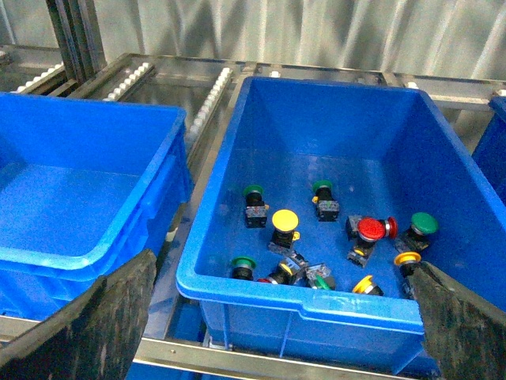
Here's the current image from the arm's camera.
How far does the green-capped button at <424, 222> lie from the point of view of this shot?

0.476 m

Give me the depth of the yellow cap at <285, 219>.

0.497 m

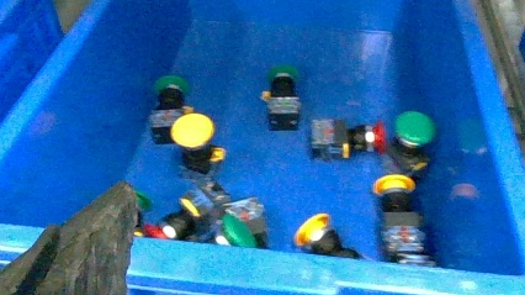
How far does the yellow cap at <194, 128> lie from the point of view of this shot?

0.493 m

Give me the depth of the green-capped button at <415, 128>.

0.477 m

